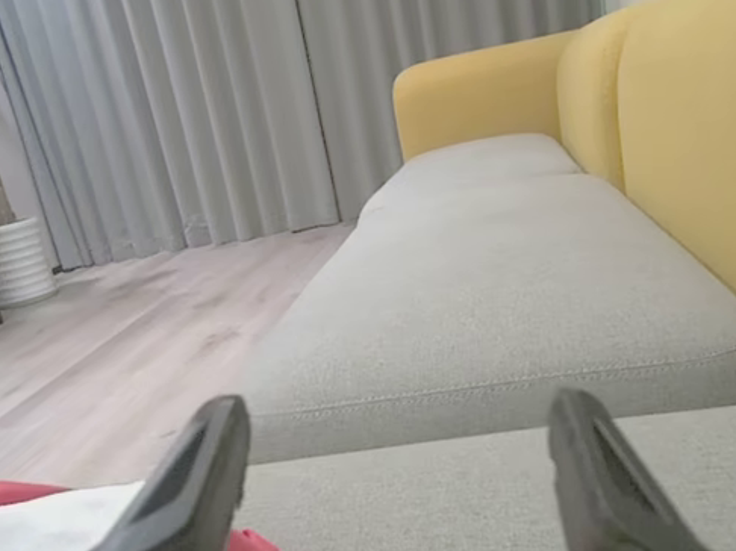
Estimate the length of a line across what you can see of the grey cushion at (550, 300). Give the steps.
True span ≈ 50.6 cm
Edge pixels: (268, 335), (717, 280)
Span in the image = √((717 - 268)² + (335 - 280)²) = 452 px
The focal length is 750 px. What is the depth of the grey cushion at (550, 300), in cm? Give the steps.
Distance = focal length · true span / span in the image = 750 · 50.6 / 452 = 84.0 cm
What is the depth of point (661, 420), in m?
0.483
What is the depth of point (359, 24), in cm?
365.9
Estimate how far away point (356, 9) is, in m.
3.636
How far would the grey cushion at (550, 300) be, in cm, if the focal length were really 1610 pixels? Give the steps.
Distance = focal length · true span / span in the image = 1610 · 50.6 / 452 = 180.2 cm
